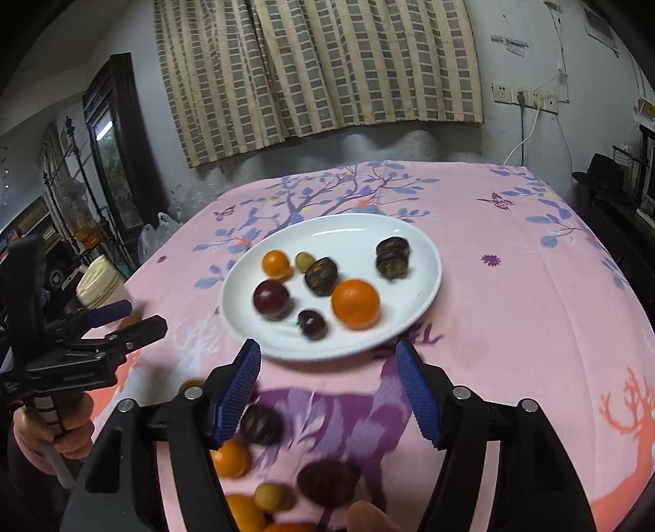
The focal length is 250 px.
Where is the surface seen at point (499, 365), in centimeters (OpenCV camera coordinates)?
(14.5, 7.4, 16.9)

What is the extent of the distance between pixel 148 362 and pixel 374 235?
0.36m

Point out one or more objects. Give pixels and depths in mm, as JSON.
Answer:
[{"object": "white plate", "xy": [246, 323], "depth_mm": 263}, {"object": "dark red plum", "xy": [271, 299], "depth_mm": 251}, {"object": "dark fruit", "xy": [328, 482], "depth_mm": 115}, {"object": "pink tree-print cloth", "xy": [512, 287], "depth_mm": 226}]

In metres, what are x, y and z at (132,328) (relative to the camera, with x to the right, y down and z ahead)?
(-0.139, 0.035, 0.135)

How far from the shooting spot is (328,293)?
0.29 m

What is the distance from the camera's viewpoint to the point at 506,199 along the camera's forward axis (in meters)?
0.38

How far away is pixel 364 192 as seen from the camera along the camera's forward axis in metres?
0.48

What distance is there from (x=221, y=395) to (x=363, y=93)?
3.285 ft

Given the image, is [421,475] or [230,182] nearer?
[421,475]

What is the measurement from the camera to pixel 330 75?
0.76 metres

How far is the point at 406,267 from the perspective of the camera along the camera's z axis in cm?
27.1

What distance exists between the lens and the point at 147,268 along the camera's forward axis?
457 mm

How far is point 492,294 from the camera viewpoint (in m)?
0.23

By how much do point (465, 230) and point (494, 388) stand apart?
0.25 meters

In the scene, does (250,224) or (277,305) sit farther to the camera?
(250,224)

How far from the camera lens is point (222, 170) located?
119.8cm

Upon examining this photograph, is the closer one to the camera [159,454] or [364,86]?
[159,454]

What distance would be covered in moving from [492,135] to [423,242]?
91.9 centimetres
